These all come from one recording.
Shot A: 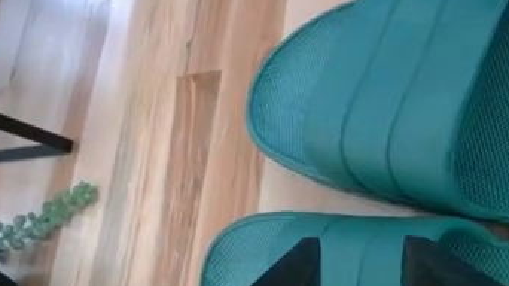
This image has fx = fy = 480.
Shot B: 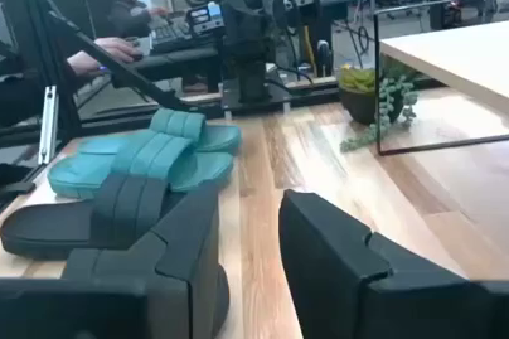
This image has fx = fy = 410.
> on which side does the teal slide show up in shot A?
Right
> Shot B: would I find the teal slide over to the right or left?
Left
